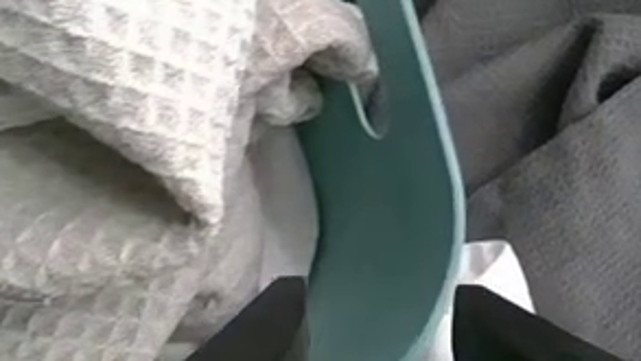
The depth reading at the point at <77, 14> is 5.1 in.
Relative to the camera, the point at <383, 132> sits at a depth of 7.8 in.
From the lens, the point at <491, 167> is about 10.6 in away.
